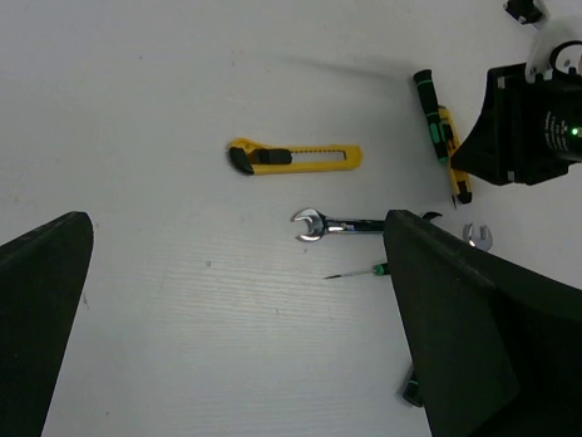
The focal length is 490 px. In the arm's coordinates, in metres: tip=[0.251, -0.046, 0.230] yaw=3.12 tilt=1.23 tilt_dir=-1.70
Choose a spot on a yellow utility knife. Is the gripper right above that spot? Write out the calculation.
Yellow utility knife: pixel (253, 158)
Where the gripper would land: (154, 288)
Offset right in the image ~ 0.077 m
Offset up in the image ~ 0.108 m
Image right, in the arm's axes = (cos(yaw), sin(yaw)) = (cos(3.12), sin(3.12)) = (-1.000, 0.022)
Image up, in the arm's axes = (-sin(yaw), cos(yaw)) = (-0.022, -1.000)
Move = offset right * image right + offset up * image up = 0.077 * (-1.000, 0.022) + 0.108 * (-0.022, -1.000) = (-0.079, -0.106) m
Target = tip + move = (0.251, -0.046) + (-0.079, -0.106) = (0.172, -0.152) m
Length of the move = sqrt((-0.079)**2 + (-0.106)**2) = 0.132 m
Lined up (within 0.02 m)? 0.132 >= 0.02, so no
